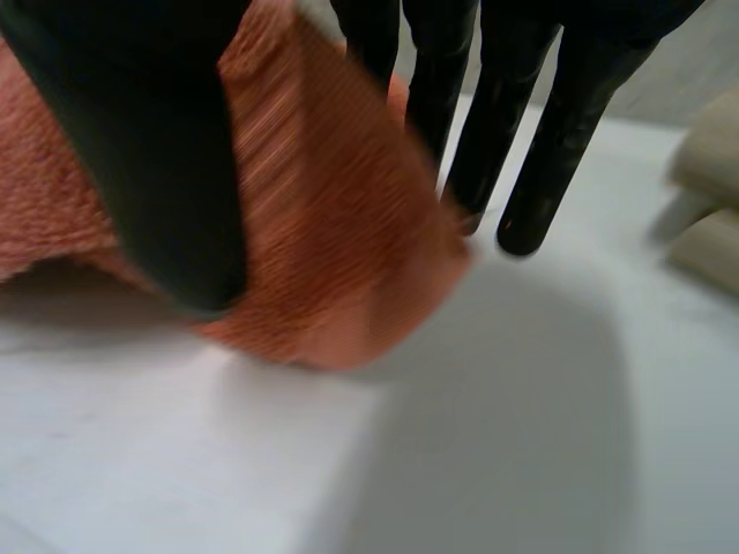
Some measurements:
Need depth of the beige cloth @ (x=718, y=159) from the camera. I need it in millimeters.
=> 164 millimeters
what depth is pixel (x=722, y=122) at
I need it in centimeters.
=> 16.5 centimeters
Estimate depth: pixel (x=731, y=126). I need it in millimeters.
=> 163 millimeters
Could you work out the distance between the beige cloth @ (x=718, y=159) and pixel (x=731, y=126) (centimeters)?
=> 1.2 centimeters
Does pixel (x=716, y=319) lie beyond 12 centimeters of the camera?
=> yes
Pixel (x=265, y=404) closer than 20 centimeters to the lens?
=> yes
